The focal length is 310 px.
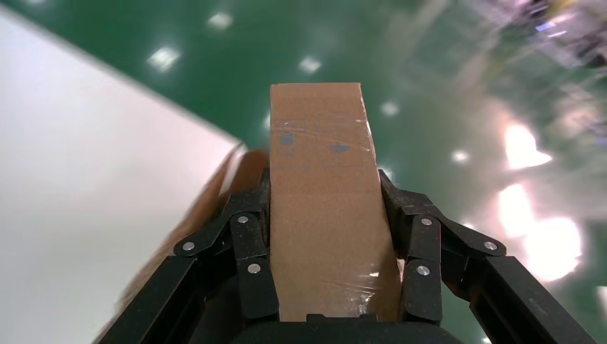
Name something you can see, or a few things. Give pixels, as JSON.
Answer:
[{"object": "box", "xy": [323, 214]}]

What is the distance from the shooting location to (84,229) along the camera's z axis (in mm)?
540

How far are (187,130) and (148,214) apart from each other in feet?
0.72

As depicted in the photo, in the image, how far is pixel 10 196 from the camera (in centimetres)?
52.3

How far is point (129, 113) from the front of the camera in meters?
0.68

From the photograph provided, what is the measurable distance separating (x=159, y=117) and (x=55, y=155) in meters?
0.21

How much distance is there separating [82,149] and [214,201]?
13.40 inches

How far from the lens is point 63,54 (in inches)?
27.39

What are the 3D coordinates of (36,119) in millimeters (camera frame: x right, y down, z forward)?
(-518, -108, 596)

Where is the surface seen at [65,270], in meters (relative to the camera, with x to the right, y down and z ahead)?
(-0.390, 0.155, 0.502)

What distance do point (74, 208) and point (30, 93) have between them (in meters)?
0.27

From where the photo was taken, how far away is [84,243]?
20.86 inches

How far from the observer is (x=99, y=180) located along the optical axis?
0.59 metres

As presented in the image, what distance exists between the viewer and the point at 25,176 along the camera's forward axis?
54.6 cm

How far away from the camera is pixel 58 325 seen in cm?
46.8
